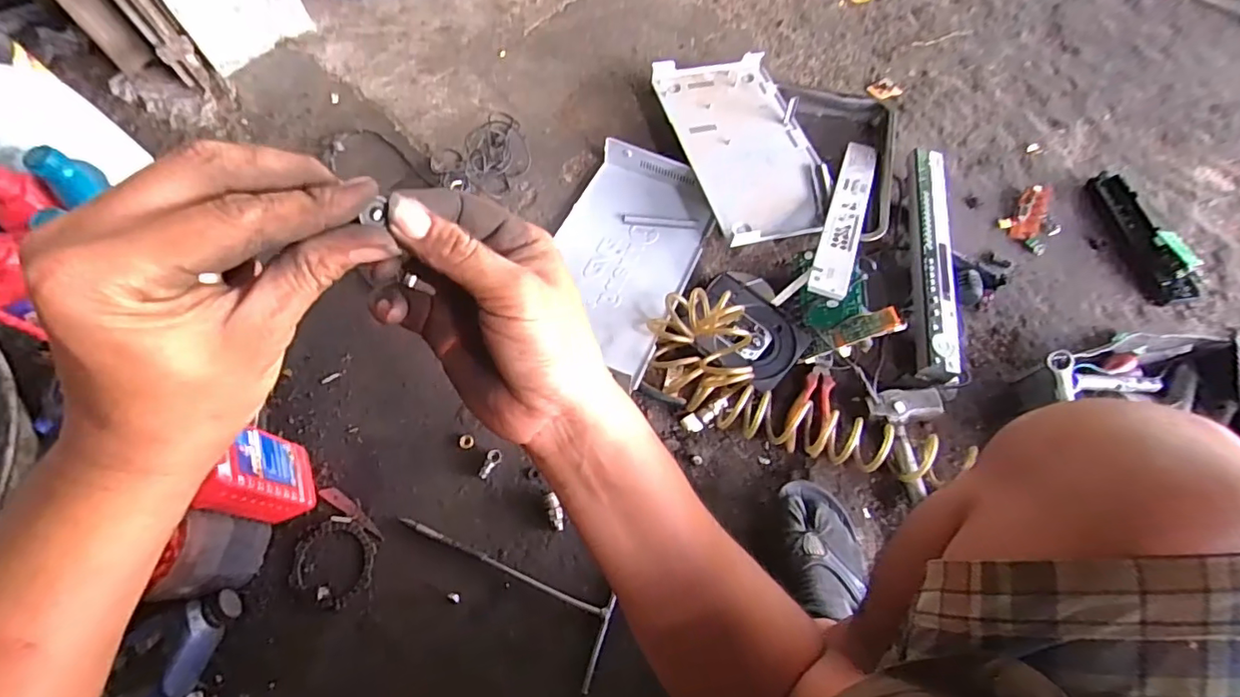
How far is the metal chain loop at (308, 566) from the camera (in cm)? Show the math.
Endpoints: (345, 515), (322, 606)
Actual span ≈ 13.1 cm
Span in the image = √((345 − 322)² + (606 − 515)²) = 94 px
Focal length ≈ 550 px
Distance from the camera = focal length × actual span ÷ span in the image = 550 × 13.1 ÷ 94 = 76.6 cm
